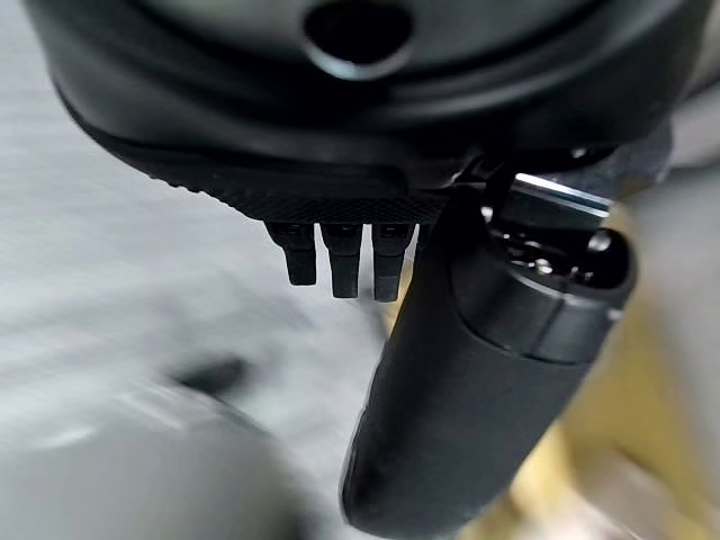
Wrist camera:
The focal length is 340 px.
Q1. What distance separates the surface at (341, 177) from the camera?
A1. The surface at (341, 177) sits about 0.07 meters away.

Q2. Depth reading at the surface at (312, 313)?
A2. Roughly 0.66 meters.

Q3. Please tell me the depth of the surface at (422, 354) as seen from the camera.
A3. Looks like 0.08 meters.

